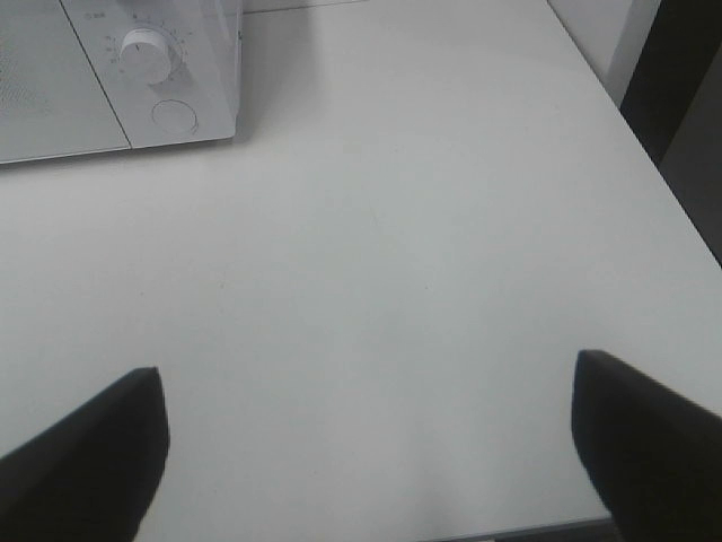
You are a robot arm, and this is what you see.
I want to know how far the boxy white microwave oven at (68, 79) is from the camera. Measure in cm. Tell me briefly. I'd estimate 44.0 centimeters.
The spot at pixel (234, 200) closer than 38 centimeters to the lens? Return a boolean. false
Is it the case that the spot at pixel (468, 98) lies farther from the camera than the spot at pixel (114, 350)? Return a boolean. true
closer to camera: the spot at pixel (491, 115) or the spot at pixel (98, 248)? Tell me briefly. The closer one is the spot at pixel (98, 248).
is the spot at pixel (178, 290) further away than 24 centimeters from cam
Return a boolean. true
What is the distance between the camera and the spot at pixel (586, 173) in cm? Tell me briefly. The depth is 48.4 centimeters.
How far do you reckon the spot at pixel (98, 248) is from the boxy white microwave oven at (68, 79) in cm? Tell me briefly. roughly 13.3 centimeters
